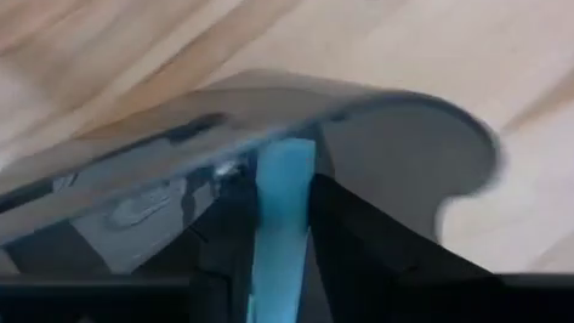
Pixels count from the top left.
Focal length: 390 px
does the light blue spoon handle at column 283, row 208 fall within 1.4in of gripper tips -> Yep
